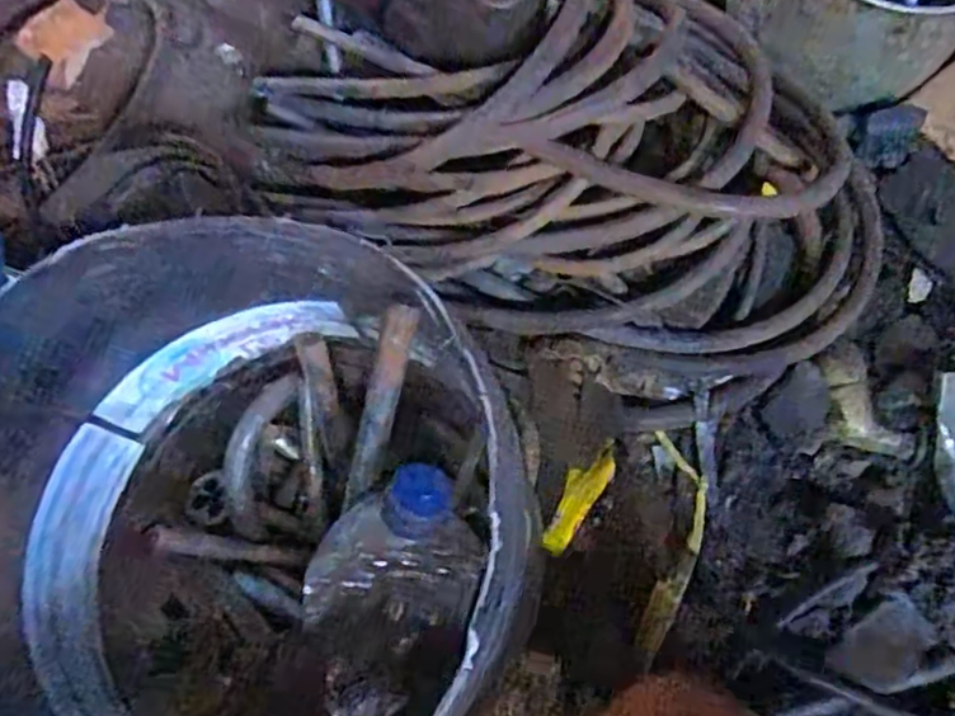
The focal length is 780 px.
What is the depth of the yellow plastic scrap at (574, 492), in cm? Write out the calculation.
Opposite edges: (611, 443), (543, 548)
Physical size ≈ 9.2 cm
Size in the image = √((611 - 543)² + (548 - 443)²) = 125 px
Depth = focal length · physical size / size in the image = 780 · 9.2 / 125 = 57.4 cm
